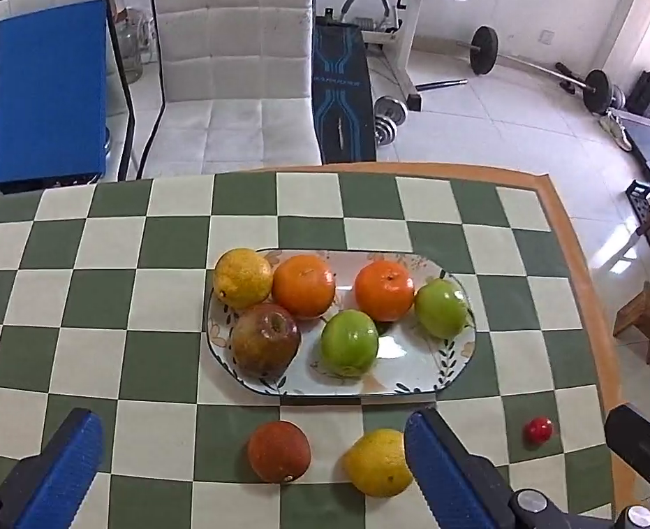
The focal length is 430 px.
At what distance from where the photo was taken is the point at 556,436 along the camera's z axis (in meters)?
0.412

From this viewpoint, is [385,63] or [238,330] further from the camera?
[385,63]

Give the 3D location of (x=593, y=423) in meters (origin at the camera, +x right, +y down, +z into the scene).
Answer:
(0.340, 0.182, 0.425)

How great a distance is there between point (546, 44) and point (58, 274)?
287.0 cm

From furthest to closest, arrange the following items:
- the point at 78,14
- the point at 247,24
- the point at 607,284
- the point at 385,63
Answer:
the point at 385,63 > the point at 607,284 > the point at 247,24 > the point at 78,14

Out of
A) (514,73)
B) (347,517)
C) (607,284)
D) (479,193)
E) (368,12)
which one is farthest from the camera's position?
(514,73)

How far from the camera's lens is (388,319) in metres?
0.429

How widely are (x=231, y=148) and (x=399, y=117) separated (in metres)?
0.967

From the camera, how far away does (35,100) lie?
2.565 ft

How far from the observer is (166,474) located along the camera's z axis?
1.119ft

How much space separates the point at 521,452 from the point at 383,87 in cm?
190.5

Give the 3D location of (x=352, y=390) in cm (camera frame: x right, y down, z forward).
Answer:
(2.8, 11.7, 38.9)

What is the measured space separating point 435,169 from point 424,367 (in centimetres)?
30.3

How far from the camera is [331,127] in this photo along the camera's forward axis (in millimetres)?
1523

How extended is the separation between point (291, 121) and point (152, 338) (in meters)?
0.799

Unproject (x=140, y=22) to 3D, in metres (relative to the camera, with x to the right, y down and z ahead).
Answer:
(-0.840, -1.207, 1.711)

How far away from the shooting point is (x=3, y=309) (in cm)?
39.5

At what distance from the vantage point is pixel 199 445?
36.1 cm

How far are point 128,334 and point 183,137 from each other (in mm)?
719

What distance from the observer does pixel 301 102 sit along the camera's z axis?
1110mm

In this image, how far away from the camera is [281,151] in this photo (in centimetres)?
100.3

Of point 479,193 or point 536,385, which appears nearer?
point 536,385

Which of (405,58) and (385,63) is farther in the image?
(385,63)
